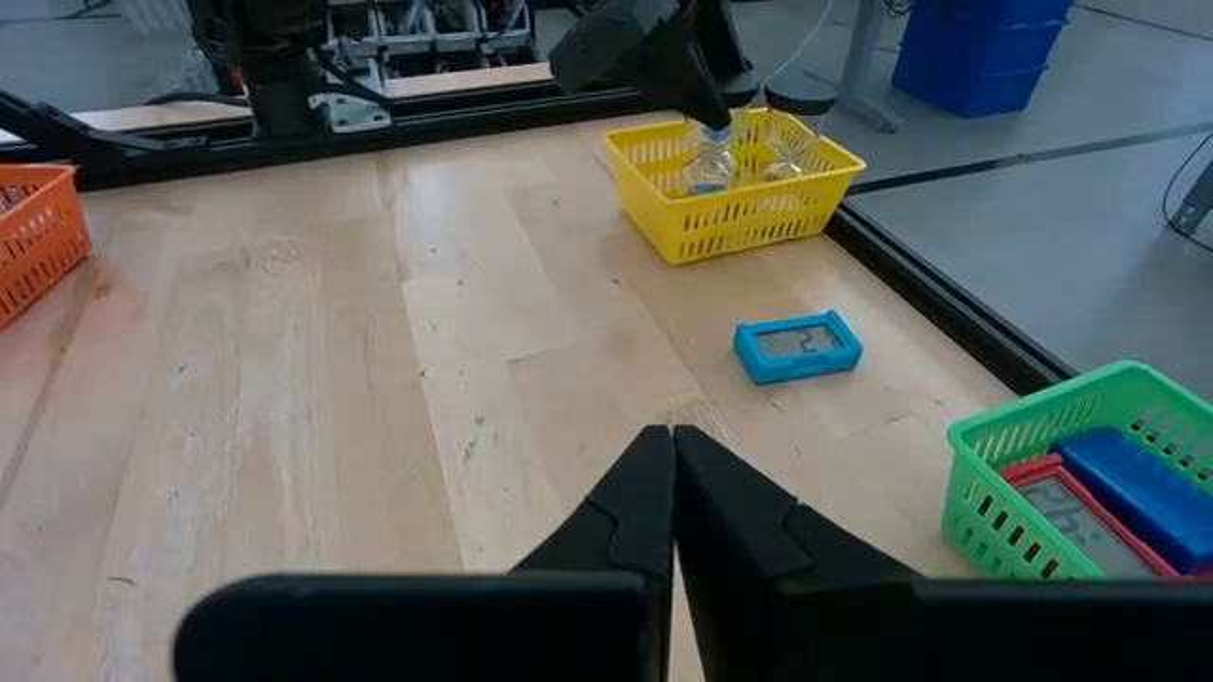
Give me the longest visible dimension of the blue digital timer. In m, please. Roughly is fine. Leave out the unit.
0.07
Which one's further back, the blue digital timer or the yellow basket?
yellow basket
